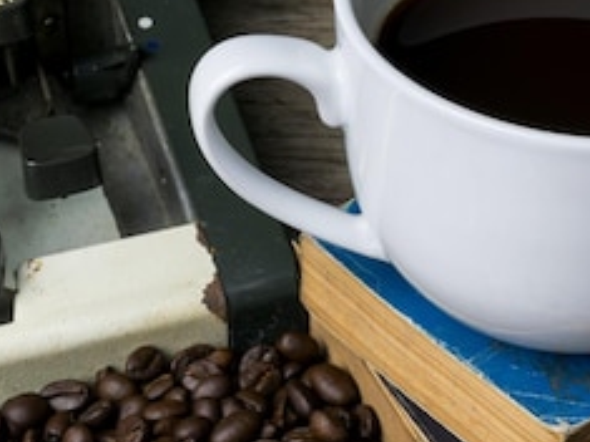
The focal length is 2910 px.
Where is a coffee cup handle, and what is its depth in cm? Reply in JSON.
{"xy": [242, 169], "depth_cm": 60.5}
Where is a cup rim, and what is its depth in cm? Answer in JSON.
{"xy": [588, 139], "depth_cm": 54.2}
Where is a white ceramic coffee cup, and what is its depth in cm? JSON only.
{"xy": [551, 187], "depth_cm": 55.1}
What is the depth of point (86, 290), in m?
0.67
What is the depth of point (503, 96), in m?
0.58
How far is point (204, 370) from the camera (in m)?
0.67
